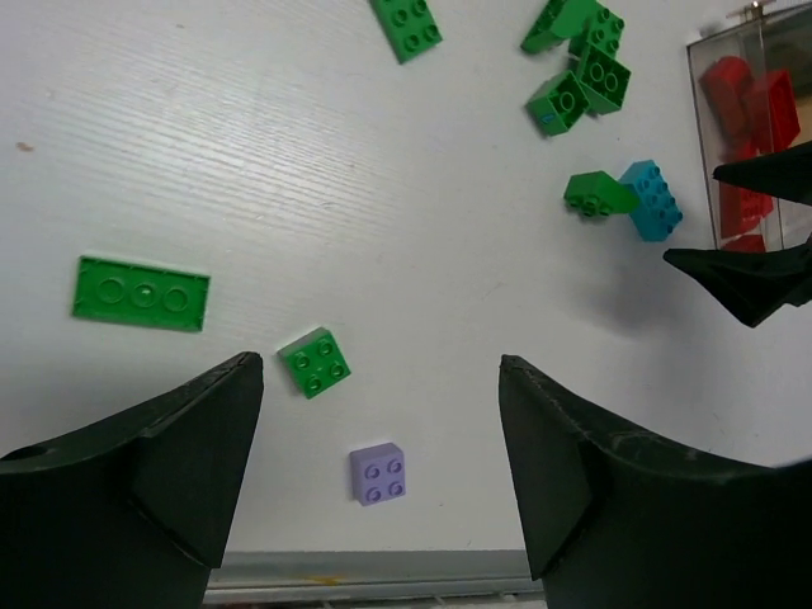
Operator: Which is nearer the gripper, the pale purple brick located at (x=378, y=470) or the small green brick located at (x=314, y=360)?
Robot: The small green brick
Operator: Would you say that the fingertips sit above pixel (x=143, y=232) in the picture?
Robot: No
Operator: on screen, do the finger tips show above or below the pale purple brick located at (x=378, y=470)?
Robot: Above
